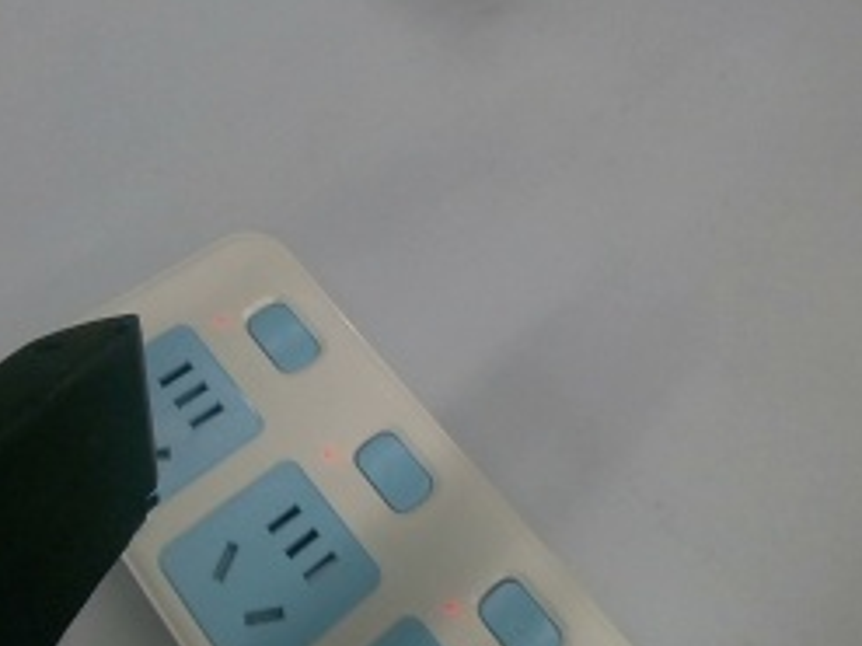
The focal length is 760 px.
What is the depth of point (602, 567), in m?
0.197
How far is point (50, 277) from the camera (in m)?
0.211
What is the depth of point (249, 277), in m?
0.188
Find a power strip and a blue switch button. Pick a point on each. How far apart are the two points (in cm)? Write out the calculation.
Power strip: at (354, 584), depth ≈ 16.1 cm
Blue switch button: at (514, 616), depth ≈ 16.4 cm
Offset in the image plane ≈ 3.5 cm
Depth offset = 16.4 − 16.1 = 0.3 cm
Straight-line distance = √(offset in the image plane² + depth offset²) = √(3.5² + 0.3²) = 3.5 cm
